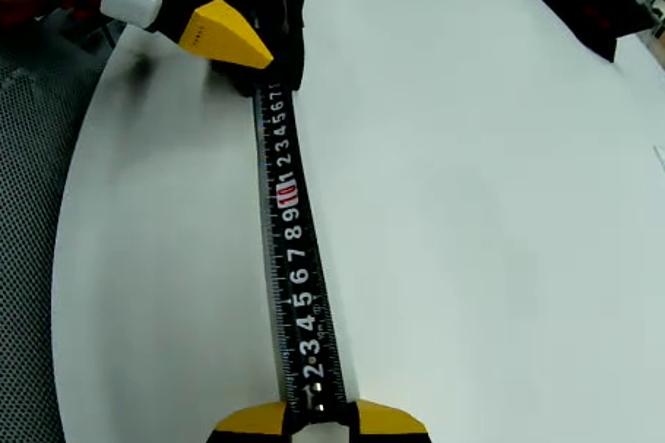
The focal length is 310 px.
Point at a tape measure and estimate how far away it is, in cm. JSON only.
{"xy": [303, 322], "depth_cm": 11.5}
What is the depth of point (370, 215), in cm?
14.8
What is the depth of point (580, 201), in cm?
15.3
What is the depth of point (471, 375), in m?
0.13
